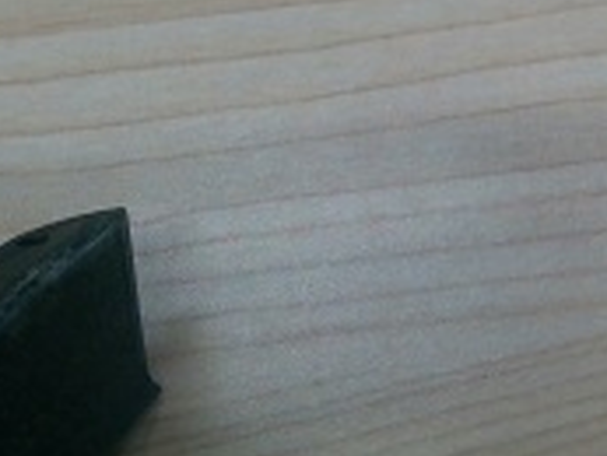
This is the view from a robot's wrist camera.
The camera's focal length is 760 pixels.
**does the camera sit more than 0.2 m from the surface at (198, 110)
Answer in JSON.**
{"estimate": false}

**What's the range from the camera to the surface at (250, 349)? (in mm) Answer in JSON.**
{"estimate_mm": 99}

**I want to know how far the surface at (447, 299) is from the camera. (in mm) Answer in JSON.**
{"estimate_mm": 97}

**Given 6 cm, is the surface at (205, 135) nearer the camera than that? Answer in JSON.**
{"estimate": false}

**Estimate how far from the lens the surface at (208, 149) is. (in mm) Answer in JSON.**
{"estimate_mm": 112}

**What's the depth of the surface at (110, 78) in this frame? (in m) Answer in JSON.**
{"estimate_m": 0.119}

